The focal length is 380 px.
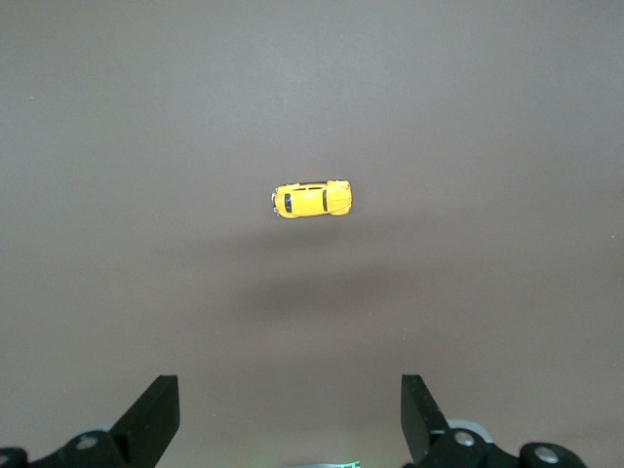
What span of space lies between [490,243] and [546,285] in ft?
0.382

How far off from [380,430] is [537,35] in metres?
0.634

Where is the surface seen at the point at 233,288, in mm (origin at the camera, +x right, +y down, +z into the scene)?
(-122, 75, 567)

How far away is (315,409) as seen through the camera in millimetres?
621

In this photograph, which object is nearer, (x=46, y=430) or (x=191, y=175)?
(x=191, y=175)

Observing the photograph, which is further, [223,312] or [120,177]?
[223,312]

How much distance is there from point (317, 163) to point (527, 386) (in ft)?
1.651

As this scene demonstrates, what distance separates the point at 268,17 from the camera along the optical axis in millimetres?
479

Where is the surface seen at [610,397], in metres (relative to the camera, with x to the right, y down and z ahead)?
(0.495, 0.266, 0.628)

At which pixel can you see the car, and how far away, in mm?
[312,199], 505 mm

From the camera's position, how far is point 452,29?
0.488 meters

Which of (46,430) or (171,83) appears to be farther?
(46,430)

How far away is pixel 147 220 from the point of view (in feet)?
1.769

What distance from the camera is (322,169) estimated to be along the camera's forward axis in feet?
1.734

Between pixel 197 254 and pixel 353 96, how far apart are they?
0.314m

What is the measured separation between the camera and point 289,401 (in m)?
0.616

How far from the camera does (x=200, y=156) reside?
1.705 ft

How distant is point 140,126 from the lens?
0.508 meters
